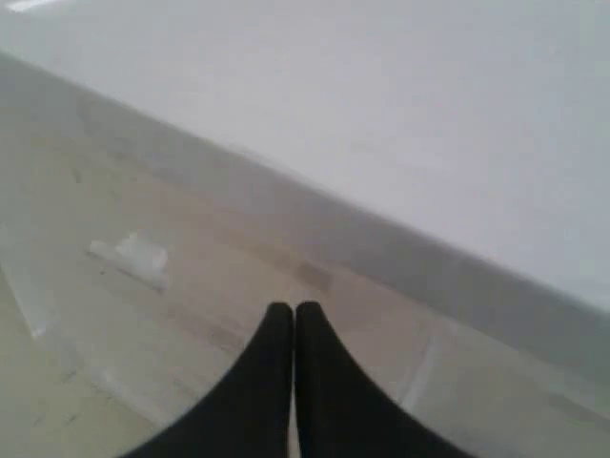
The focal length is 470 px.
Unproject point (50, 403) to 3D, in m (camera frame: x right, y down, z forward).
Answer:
(-0.157, 0.119, 0.294)

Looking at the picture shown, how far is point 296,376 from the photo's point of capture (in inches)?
3.94

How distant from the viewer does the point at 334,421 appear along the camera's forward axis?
0.224 ft

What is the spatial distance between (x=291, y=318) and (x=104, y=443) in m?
0.235

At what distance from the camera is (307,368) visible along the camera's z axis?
0.286 feet

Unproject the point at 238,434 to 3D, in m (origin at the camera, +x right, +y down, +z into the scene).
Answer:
(-0.009, 0.030, 0.064)

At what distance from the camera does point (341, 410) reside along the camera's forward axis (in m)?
0.071

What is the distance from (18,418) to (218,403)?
0.281 metres

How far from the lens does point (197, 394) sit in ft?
1.005

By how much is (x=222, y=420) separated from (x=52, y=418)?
0.909ft

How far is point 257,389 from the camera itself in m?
0.077

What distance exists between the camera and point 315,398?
76 mm

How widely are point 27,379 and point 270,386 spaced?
0.294 meters

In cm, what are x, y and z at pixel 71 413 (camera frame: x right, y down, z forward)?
(-14.2, 12.4, 29.0)

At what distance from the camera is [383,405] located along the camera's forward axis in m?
0.074

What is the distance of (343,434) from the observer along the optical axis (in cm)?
6.5
